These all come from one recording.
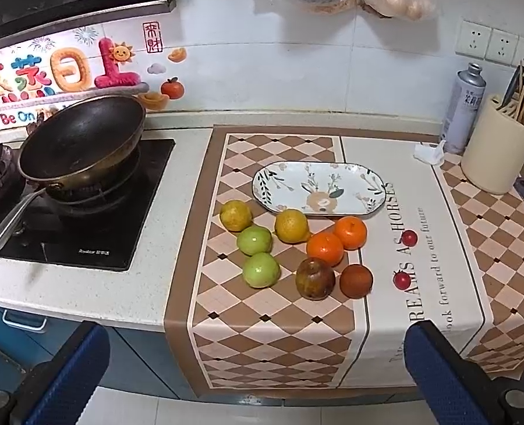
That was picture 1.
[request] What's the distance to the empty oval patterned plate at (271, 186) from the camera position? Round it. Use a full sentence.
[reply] The distance from the camera to the empty oval patterned plate at (271, 186) is 0.76 m.
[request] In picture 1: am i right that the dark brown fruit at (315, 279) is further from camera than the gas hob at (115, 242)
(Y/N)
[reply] N
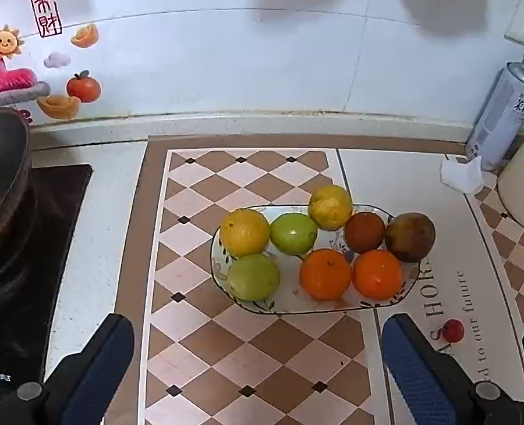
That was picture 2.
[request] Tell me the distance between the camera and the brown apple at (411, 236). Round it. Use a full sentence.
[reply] The brown apple at (411, 236) sits 0.41 m from the camera.
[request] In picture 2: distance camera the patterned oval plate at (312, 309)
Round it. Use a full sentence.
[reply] Seen from the camera, the patterned oval plate at (312, 309) lies at a depth of 0.42 m.
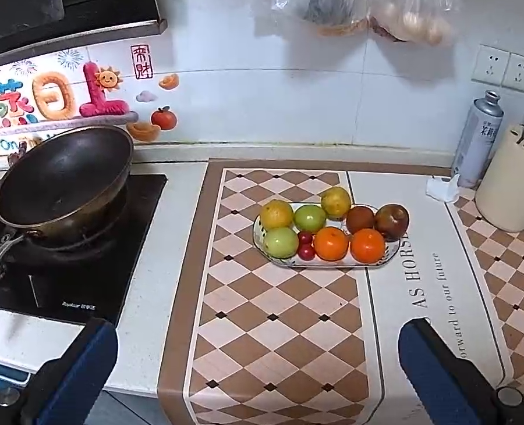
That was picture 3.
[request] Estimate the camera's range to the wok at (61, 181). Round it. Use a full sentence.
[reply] In this image, the depth of the wok at (61, 181) is roughly 0.71 m.
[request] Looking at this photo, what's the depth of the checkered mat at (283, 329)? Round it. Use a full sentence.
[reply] The camera depth at the checkered mat at (283, 329) is 0.55 m.
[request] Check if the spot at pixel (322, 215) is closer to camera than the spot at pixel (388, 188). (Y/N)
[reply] Y
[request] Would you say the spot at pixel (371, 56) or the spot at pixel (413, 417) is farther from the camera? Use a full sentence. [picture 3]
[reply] For the spot at pixel (371, 56) versus the spot at pixel (413, 417), the deeper object is the spot at pixel (371, 56).
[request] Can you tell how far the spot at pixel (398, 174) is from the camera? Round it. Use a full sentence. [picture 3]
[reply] The range from the camera to the spot at pixel (398, 174) is 0.83 m.
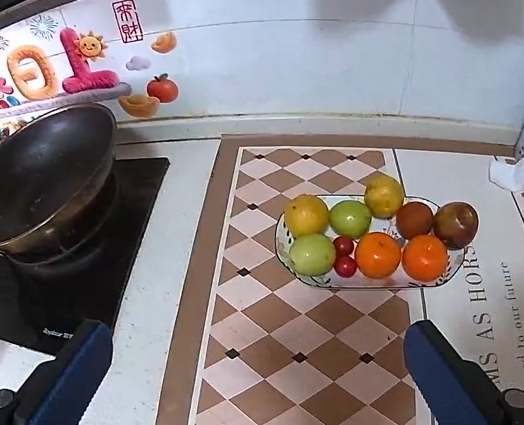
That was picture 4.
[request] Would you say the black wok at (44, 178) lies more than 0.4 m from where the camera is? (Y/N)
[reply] Y
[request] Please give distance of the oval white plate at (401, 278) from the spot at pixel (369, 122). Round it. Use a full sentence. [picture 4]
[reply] The vector from the oval white plate at (401, 278) to the spot at pixel (369, 122) has a length of 0.32 m.
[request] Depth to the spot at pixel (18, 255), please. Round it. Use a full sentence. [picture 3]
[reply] The camera sees the spot at pixel (18, 255) at a depth of 0.64 m.
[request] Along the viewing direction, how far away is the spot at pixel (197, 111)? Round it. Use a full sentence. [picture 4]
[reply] Along the camera's viewing axis, the spot at pixel (197, 111) is 0.67 m out.
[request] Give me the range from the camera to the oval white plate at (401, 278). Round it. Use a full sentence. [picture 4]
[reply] Looking through the camera, the oval white plate at (401, 278) is about 0.46 m away.
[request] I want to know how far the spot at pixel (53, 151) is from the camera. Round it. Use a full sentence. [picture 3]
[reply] The z-distance from the camera to the spot at pixel (53, 151) is 0.71 m.
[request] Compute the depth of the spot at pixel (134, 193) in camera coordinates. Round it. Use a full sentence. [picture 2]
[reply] The distance between the lens and the spot at pixel (134, 193) is 0.53 m.
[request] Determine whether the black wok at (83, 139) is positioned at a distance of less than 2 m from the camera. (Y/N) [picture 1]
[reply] Y
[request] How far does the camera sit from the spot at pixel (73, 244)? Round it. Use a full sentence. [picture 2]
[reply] From the lens, the spot at pixel (73, 244) is about 0.47 m away.
